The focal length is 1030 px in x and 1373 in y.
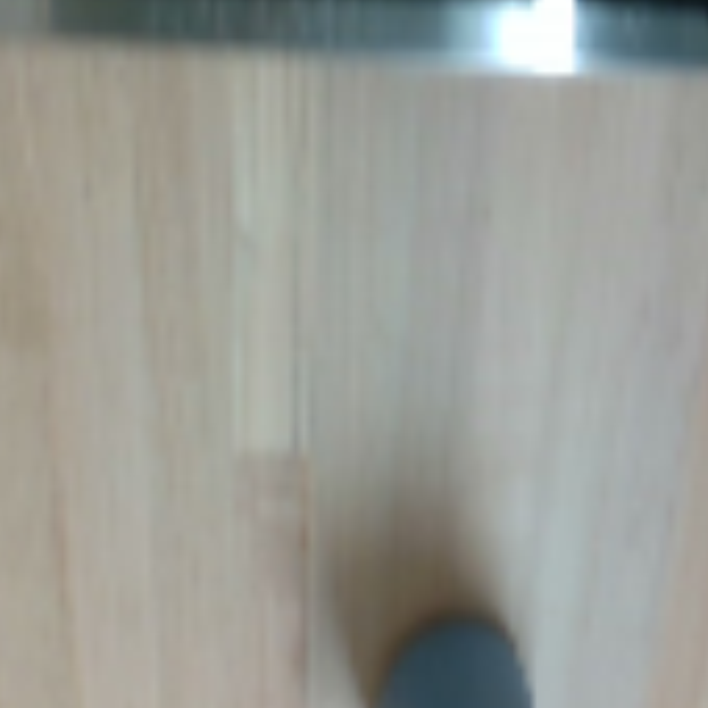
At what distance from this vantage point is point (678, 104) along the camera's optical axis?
39.0 cm

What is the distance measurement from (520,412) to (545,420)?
0.01 meters

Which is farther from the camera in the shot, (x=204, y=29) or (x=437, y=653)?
(x=437, y=653)

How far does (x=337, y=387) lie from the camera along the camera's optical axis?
0.42 meters

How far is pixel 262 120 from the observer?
37.9cm

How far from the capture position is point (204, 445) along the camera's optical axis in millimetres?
429

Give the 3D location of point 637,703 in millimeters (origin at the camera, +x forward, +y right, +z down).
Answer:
(511, 142, 132)

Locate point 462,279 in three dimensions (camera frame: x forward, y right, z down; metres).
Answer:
(0.409, 0.043, -0.022)

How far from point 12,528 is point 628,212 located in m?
0.27

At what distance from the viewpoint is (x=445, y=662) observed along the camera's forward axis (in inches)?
17.93

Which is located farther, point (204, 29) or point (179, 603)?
point (179, 603)

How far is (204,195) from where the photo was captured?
387 mm

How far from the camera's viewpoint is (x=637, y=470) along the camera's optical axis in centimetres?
45.3

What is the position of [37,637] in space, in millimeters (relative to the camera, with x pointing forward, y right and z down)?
(458, -140, 94)

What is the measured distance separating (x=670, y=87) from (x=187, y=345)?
199 millimetres

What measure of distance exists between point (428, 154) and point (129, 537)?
0.585 feet

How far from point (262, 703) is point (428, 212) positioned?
7.93 inches

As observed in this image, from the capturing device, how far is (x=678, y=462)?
0.45m

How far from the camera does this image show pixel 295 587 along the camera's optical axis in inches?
18.17

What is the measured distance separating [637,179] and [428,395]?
4.14 inches
